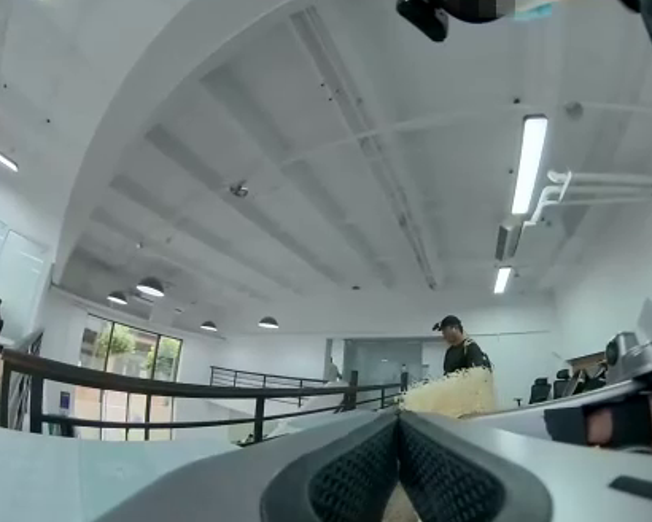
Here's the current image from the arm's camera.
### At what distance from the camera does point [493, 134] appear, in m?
About 2.050 m.

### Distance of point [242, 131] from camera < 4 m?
yes

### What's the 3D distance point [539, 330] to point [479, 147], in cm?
It's about 458.6 cm.

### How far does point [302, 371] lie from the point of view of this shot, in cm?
That's 623.6 cm.

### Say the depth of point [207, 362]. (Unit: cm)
I'd estimate 661.3 cm.

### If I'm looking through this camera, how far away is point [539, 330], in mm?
3888 mm from the camera.

